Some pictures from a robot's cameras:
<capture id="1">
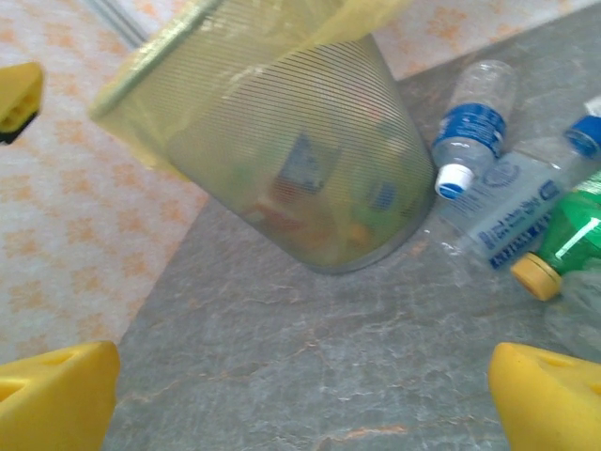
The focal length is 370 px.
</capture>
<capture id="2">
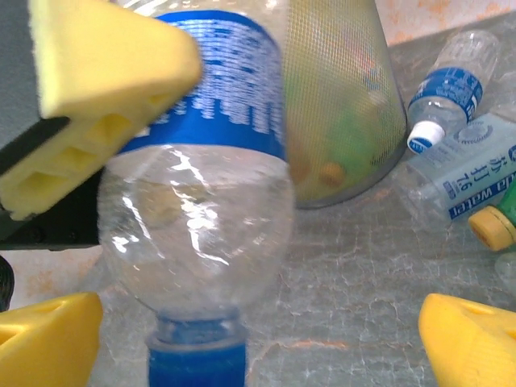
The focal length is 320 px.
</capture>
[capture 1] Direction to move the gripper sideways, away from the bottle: left.
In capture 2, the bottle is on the right.
